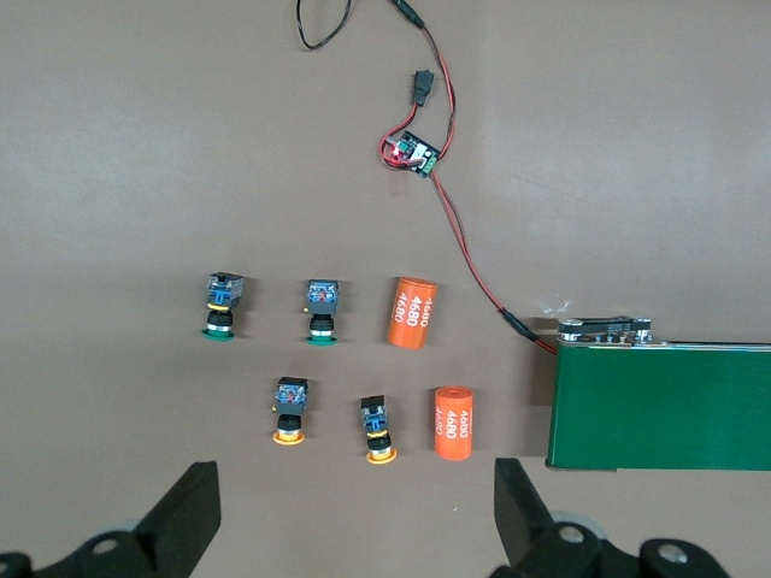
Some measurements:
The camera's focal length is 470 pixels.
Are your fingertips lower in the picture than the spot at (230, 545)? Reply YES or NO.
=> NO.
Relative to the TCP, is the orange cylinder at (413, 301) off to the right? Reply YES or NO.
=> YES.
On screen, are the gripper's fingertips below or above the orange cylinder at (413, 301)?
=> Below.
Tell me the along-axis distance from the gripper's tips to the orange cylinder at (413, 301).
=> 15.0 in.
